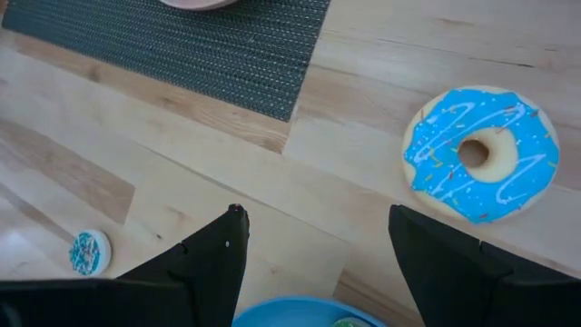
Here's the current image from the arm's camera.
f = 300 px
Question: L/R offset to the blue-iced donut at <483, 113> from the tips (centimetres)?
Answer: 10.1 cm right.

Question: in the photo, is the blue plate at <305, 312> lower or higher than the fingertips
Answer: Lower.

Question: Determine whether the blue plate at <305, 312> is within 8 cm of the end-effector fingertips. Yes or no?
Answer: No.

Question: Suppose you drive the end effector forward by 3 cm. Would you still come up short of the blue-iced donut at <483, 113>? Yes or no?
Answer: Yes.

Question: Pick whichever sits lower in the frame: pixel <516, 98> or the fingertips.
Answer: The fingertips.

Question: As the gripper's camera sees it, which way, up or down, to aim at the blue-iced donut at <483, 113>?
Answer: Up.

